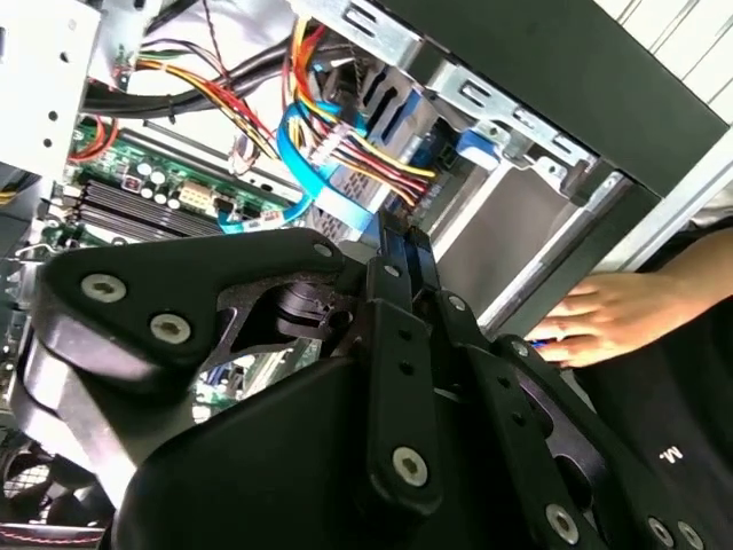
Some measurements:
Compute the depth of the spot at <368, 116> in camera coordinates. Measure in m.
About 0.253 m from the camera.

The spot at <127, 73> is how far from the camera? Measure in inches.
9.2 in or so.

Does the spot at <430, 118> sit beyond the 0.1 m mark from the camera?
Yes.

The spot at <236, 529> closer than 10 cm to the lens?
Yes.

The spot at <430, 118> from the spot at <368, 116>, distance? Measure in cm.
It comes to 7.0 cm.

